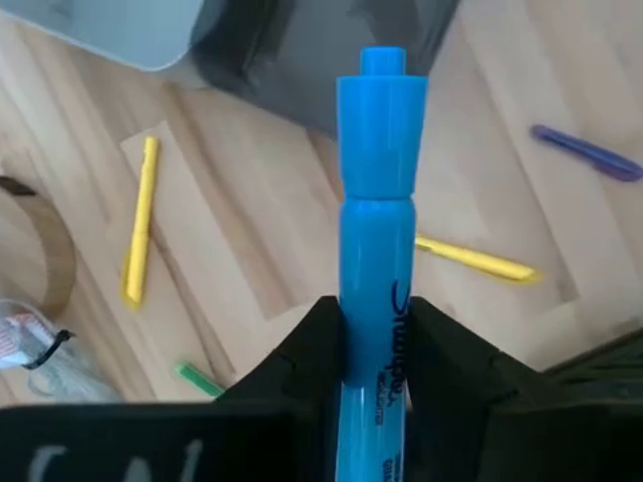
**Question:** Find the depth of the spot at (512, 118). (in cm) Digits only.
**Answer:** 31.9

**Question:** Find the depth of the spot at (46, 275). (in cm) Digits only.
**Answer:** 33.0

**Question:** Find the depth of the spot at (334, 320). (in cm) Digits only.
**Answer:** 9.0

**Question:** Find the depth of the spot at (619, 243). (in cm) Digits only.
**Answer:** 32.4

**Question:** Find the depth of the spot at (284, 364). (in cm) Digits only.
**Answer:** 7.0

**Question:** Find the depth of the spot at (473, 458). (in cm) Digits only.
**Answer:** 6.2

